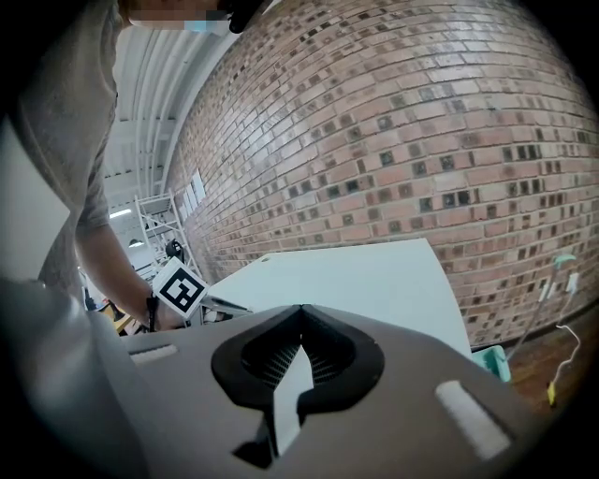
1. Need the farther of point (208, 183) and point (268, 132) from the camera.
point (208, 183)
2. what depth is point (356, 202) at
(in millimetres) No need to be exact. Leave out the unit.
500
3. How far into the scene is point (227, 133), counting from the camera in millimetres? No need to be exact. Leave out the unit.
742
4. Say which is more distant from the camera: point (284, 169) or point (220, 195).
point (220, 195)
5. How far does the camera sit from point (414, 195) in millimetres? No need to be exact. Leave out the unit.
383
